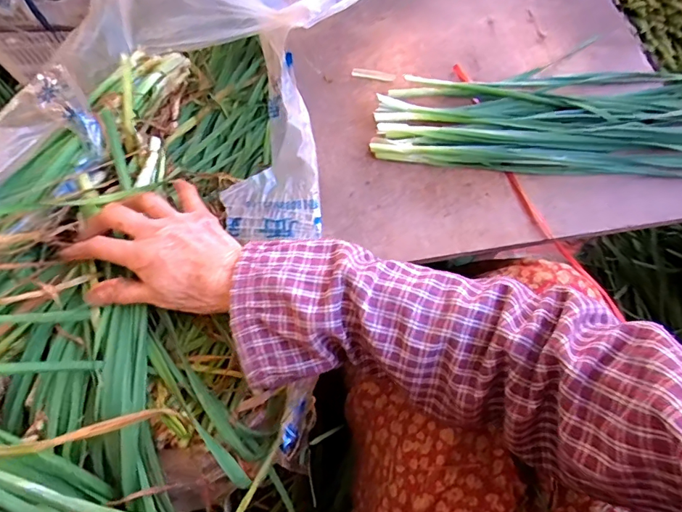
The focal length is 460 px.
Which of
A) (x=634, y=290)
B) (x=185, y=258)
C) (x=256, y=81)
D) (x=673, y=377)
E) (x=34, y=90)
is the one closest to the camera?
(x=673, y=377)

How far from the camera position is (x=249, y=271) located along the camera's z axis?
0.35 m

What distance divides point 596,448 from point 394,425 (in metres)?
0.18

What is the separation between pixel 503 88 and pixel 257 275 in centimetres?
36.3

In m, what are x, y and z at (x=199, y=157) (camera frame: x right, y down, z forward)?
(-0.157, -0.109, 0.523)

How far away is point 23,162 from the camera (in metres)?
0.45

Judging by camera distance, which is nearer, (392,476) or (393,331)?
(393,331)

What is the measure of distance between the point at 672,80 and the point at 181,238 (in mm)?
646

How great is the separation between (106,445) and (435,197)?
1.195 ft

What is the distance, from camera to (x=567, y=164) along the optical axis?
1.582 feet

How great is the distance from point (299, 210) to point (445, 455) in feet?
0.78

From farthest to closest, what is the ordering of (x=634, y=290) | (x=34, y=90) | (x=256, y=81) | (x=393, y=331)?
(x=634, y=290)
(x=256, y=81)
(x=34, y=90)
(x=393, y=331)

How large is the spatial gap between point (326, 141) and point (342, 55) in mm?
139

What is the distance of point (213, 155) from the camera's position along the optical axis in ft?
1.72

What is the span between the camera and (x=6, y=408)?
0.38m

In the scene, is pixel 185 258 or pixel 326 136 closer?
pixel 185 258

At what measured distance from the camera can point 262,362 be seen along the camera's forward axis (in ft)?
1.12

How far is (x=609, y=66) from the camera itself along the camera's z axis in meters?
0.63

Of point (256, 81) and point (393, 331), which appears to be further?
point (256, 81)

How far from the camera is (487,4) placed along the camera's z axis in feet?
2.06

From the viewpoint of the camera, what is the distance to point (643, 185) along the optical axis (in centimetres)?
49.6

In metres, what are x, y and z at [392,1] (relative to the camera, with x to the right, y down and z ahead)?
(0.068, -0.334, 0.608)

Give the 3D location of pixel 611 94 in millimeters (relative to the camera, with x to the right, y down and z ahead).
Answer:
(322, -192, 538)
